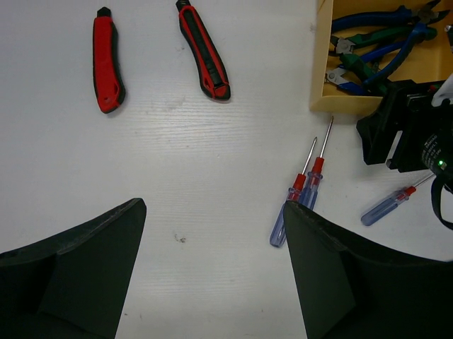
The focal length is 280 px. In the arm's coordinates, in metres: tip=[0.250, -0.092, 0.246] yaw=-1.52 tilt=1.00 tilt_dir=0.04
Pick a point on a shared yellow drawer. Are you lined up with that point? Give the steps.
Shared yellow drawer: at (429, 61)
Where the gripper would land if lowered vertically: (217, 205)
Offset right in the picture ~ 0.301 m
Offset up in the picture ~ 0.204 m
Picture right, in the arm's axes = (cos(yaw), sin(yaw)) = (cos(-1.52), sin(-1.52)) = (0.051, -0.999)
Picture up, in the arm's axes = (-sin(yaw), cos(yaw)) = (0.999, 0.051)
Move = offset right * picture right + offset up * picture up = 0.301 * (0.051, -0.999) + 0.204 * (0.999, 0.051) = (0.219, -0.290) m
Goal = tip + move = (0.250, -0.092) + (0.219, -0.290) = (0.469, -0.382) m
Length of the move = sqrt(0.219**2 + (-0.290)**2) = 0.363 m
Lined up (within 0.02 m)? 0.363 >= 0.02, so no
